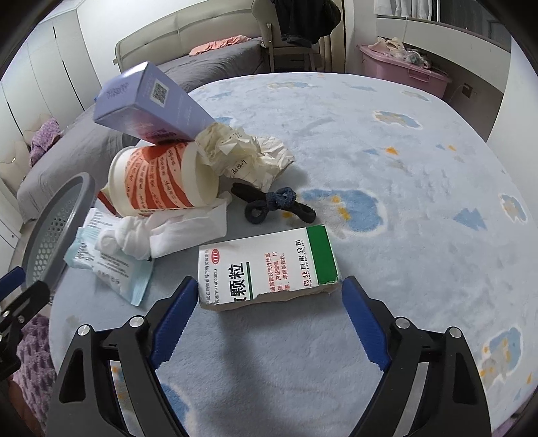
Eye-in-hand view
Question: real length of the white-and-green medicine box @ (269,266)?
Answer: 3.1in

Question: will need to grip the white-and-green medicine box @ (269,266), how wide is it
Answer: 1.5in

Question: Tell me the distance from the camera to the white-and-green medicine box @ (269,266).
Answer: 4.4in

